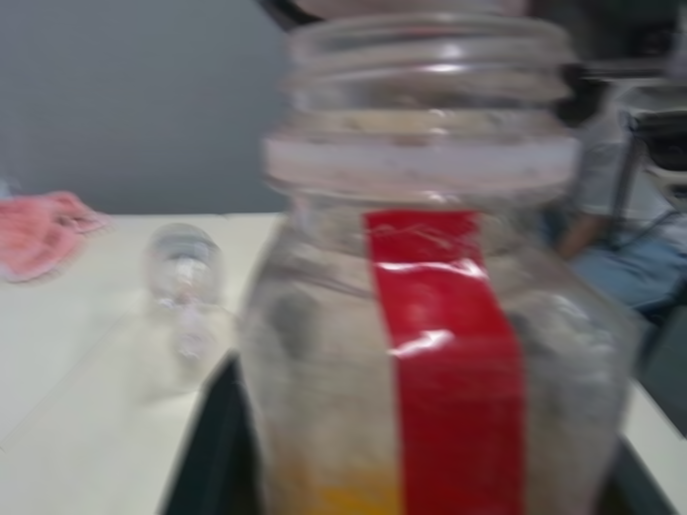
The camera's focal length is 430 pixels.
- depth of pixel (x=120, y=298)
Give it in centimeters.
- 44.0 centimetres.
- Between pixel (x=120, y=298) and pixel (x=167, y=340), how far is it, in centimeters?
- 13.0 centimetres.
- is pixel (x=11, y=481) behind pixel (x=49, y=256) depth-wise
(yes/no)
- No.
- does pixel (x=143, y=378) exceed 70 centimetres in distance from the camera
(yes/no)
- No.
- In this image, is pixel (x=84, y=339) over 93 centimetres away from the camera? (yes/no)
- No.
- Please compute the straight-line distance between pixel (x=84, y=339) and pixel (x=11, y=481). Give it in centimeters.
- 14.6 centimetres.
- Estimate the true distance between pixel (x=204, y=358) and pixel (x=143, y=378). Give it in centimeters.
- 4.9 centimetres.
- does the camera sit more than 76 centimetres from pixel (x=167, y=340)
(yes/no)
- No.
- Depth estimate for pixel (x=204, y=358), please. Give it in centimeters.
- 33.1 centimetres.
